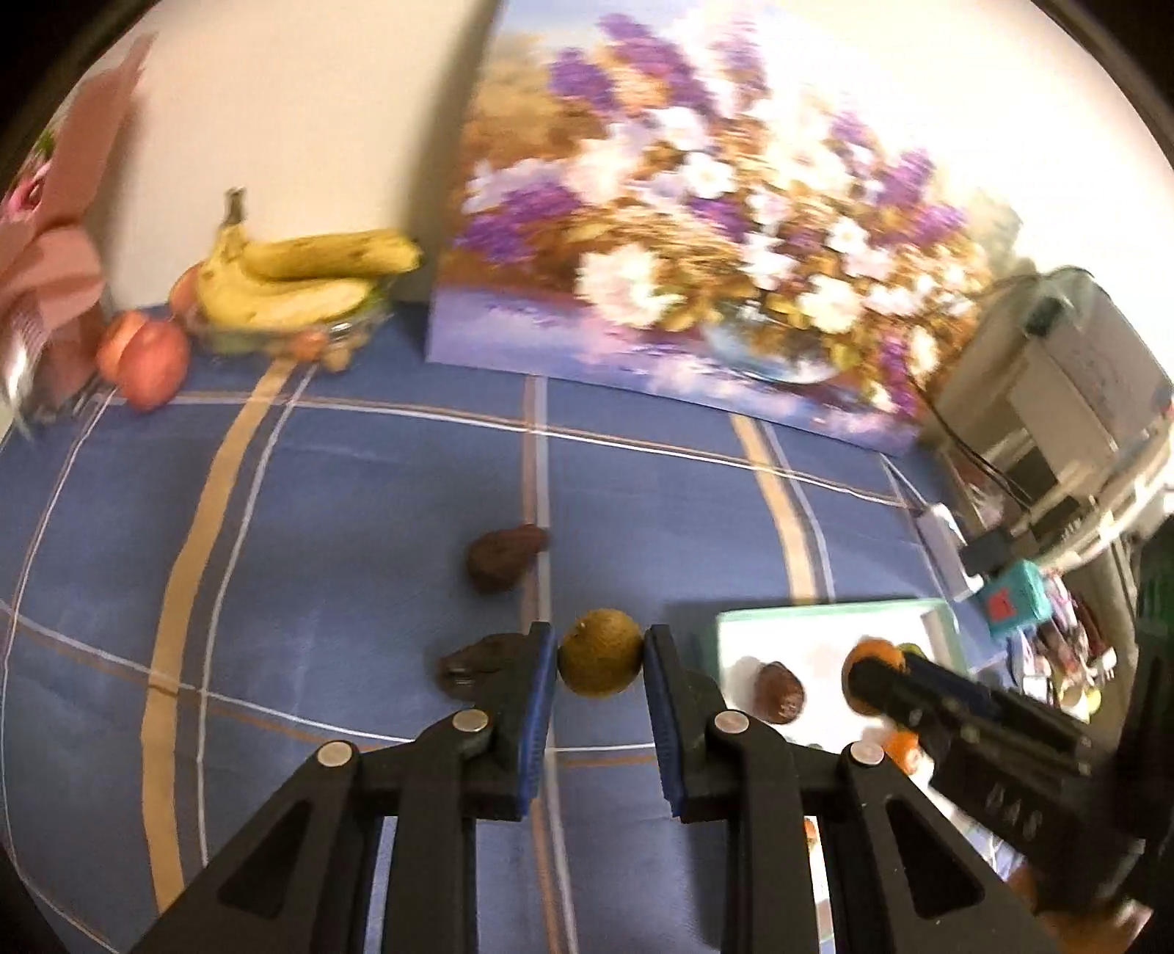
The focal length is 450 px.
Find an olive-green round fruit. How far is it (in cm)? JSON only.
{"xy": [601, 654], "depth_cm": 11.9}
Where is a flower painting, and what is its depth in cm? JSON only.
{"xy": [674, 213], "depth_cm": 29.0}
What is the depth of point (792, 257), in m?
0.320
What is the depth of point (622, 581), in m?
0.290
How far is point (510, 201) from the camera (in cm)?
27.0
